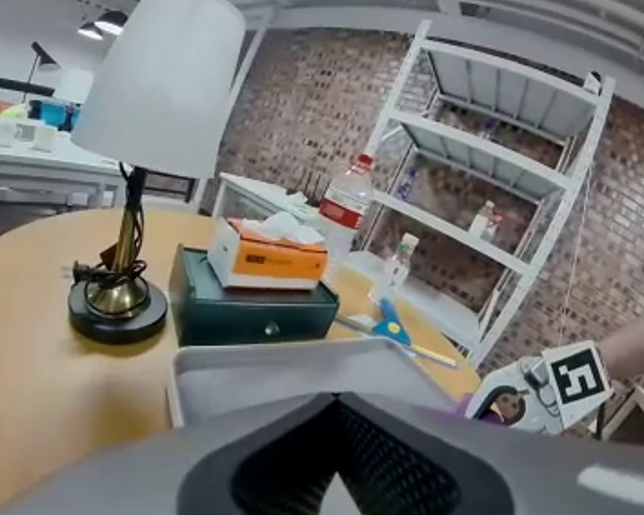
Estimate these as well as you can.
Between the orange carton located at 273,262 and the point at 282,66, the one lying at greater depth is the point at 282,66.
Of the tray located at 242,379 and the point at 135,164, the shallower in depth is the point at 135,164.
The camera's distance to the point at 313,486 comes out to 9 centimeters.
The depth of the point at 150,188 is 268 centimeters.
The point at 406,139 appears at a camera distance of 183 centimeters.
